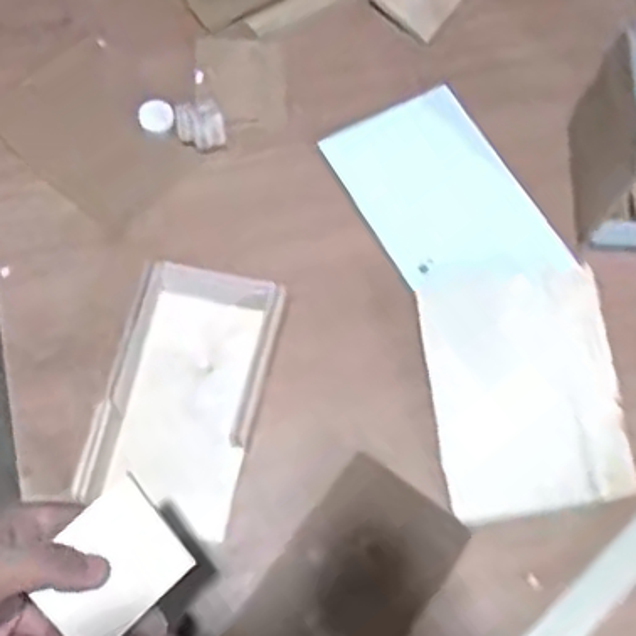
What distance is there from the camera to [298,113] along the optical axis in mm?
761

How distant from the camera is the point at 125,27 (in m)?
0.77

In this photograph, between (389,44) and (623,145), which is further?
(389,44)

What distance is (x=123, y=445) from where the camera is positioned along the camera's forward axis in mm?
642

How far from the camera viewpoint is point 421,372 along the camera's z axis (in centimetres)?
67.2

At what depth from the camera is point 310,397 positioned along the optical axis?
0.67 meters

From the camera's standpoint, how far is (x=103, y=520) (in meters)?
0.46

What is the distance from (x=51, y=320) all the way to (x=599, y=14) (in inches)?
21.50

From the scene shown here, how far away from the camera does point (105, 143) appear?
2.420ft

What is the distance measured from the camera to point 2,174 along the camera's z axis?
0.72 meters

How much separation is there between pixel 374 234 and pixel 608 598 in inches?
11.68

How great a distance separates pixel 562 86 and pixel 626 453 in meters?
0.33

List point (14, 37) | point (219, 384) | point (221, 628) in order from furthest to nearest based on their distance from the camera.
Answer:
point (14, 37), point (219, 384), point (221, 628)

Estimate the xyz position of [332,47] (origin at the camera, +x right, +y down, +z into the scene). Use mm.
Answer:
(12, -226, 788)

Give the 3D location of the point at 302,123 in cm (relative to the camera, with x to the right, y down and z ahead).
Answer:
(-1.3, -15.6, 75.9)

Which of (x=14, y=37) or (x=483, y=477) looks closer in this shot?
(x=483, y=477)

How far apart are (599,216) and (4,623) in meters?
0.49

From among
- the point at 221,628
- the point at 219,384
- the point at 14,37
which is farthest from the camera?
the point at 14,37

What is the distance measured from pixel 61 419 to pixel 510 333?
323 millimetres

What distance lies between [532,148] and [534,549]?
1.000ft

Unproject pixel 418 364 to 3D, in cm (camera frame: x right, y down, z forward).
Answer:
(7.0, 3.2, 67.4)

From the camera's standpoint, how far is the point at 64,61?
0.76 meters

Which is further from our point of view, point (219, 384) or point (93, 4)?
point (93, 4)
